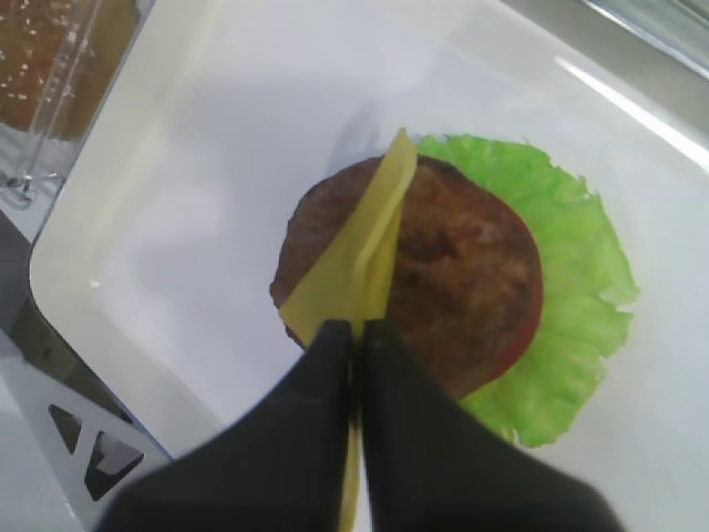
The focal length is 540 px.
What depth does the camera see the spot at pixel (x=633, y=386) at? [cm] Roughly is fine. Around 20 centimeters.
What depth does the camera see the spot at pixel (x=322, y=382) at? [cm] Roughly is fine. Around 9 centimeters.
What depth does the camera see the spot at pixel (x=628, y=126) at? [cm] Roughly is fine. Around 19 centimeters.
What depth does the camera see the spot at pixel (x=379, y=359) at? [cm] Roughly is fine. Around 10 centimeters.
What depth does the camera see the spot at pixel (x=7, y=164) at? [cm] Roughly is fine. Around 31 centimeters.
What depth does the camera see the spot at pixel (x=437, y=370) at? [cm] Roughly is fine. Around 18 centimeters.
